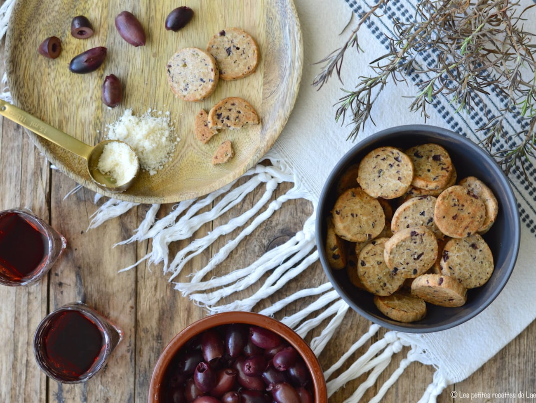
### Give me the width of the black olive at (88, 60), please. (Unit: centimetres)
1.6 cm.

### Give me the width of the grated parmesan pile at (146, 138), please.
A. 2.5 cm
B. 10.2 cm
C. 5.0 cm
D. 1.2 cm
C. 5.0 cm

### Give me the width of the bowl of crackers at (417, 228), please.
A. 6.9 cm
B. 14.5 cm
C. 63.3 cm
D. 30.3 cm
B. 14.5 cm

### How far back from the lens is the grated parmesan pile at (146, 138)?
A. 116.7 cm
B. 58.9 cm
B. 58.9 cm

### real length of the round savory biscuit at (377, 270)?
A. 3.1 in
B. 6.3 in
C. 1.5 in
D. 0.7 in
C. 1.5 in

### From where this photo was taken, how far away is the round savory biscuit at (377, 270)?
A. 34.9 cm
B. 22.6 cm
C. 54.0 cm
C. 54.0 cm

